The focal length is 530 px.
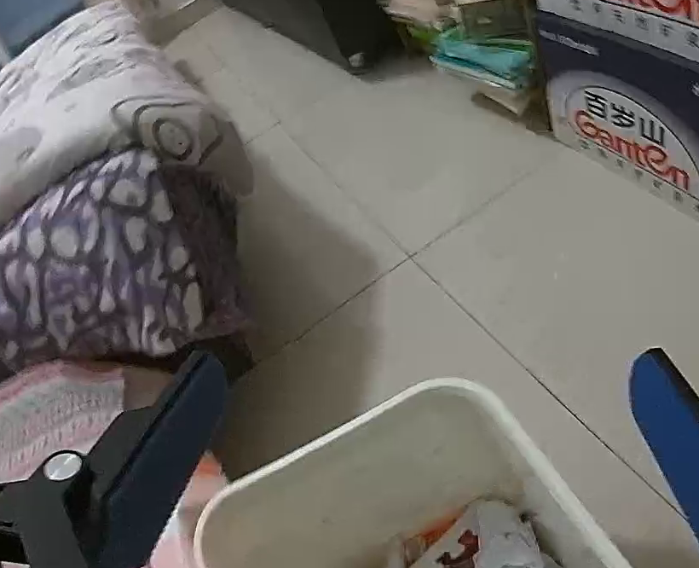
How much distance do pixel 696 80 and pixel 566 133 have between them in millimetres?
310

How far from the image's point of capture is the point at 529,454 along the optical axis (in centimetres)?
27.4

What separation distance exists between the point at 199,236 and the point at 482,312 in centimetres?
36.7

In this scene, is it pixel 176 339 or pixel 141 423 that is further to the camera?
pixel 176 339

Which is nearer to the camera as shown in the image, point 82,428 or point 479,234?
point 82,428

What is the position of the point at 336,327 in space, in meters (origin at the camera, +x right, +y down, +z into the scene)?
(-0.019, 0.061, 0.749)

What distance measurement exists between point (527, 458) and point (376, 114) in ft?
2.984

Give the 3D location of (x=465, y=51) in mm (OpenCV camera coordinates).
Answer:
(195, -400, 830)

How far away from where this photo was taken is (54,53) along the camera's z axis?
1079mm

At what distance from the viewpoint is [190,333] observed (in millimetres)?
548

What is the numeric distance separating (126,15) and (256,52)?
54.6 cm

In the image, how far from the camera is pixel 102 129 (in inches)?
21.68

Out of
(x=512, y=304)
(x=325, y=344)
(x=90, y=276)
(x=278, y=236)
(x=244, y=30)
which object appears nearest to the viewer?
(x=90, y=276)

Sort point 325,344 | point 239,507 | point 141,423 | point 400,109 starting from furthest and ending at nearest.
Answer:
point 400,109 > point 325,344 > point 239,507 > point 141,423

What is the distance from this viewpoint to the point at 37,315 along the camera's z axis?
1.693 feet

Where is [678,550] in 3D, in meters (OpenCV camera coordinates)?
(0.309, 0.282, 0.401)

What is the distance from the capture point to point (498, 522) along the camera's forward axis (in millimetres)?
431

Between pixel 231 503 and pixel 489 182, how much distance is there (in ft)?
2.134

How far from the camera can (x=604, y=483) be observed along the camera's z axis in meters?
0.480

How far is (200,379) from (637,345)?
57.9 centimetres

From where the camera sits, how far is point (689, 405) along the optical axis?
0.271ft

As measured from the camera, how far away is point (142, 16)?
205.7 centimetres

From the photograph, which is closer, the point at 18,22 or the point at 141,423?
the point at 141,423
